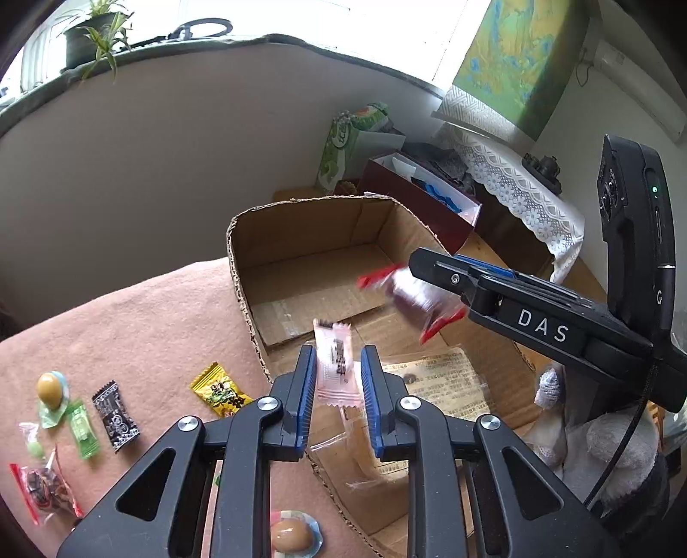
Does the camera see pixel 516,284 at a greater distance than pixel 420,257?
No.
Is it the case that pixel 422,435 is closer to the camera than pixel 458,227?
Yes.
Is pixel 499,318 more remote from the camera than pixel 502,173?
No.
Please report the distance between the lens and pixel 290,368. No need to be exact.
Pixel 290,368 sits about 0.18 metres away.
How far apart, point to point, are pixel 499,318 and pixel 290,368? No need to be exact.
roughly 0.14 metres
